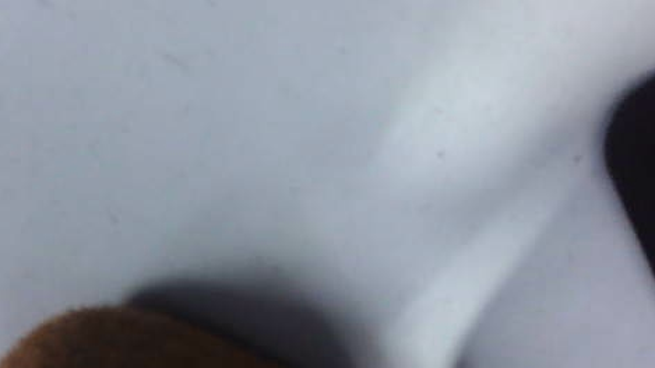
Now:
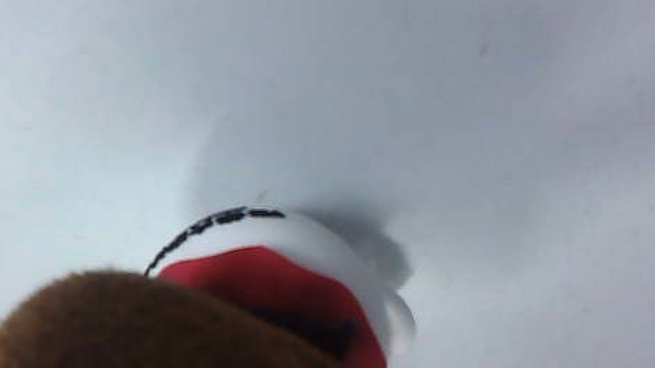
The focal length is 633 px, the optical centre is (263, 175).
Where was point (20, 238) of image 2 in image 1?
out of view
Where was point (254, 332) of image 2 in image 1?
on the gripper
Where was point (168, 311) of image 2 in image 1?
on the gripper
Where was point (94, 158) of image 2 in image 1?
out of view
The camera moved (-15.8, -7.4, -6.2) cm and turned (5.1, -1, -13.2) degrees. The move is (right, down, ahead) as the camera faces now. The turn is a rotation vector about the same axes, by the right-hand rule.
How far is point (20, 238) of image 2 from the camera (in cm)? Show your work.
Match in image 1: out of view, so can't triangulate
Depth ≈ 17.2 cm
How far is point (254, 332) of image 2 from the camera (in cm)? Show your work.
Match in image 1: it moves with the camera, so can't triangulate
Depth ≈ 8.7 cm
